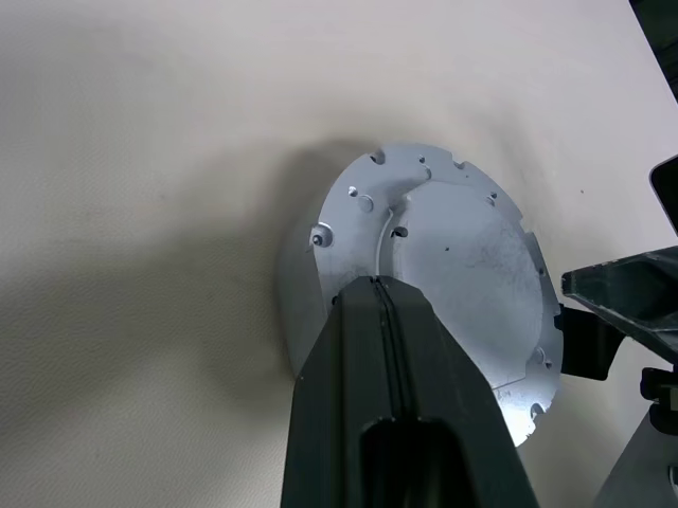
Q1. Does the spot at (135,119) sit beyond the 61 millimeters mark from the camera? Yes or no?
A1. yes

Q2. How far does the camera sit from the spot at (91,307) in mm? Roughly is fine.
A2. The spot at (91,307) lies at roughly 98 millimeters from the camera.

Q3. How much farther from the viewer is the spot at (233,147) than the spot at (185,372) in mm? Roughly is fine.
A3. The additional distance from the camera to the spot at (233,147), beyond the spot at (185,372), is 25 millimeters.

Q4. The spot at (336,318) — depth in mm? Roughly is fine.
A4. Seen from the camera, the spot at (336,318) lies at a depth of 76 millimeters.

